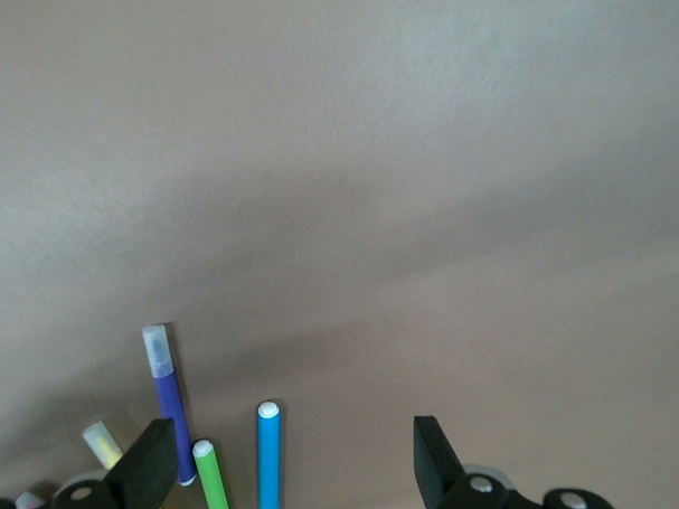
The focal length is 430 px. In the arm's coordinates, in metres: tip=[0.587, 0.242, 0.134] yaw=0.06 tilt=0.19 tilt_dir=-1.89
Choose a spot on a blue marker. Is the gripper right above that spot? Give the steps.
Blue marker: pixel (153, 335)
Where the gripper would land: (319, 298)
Gap right in the image ≈ -0.117 m
Gap up in the image ≈ -0.025 m
Image right, in the arm's axes = (cos(yaw), sin(yaw)) = (cos(0.06), sin(0.06)) = (0.998, 0.060)
Image up, in the arm's axes = (-sin(yaw), cos(yaw)) = (-0.060, 0.998)
Move = gap right * image right + gap up * image up = -0.117 * (0.998, 0.060) + (-0.025) * (-0.060, 0.998) = (-0.115, -0.032) m
New position = tip + move = (0.587, 0.242) + (-0.115, -0.032) = (0.472, 0.210) m
Length of the move = sqrt((-0.115)^2 + (-0.032)^2) = 0.119 m
Lined up (within 0.02 m)? 0.119 >= 0.02, so no
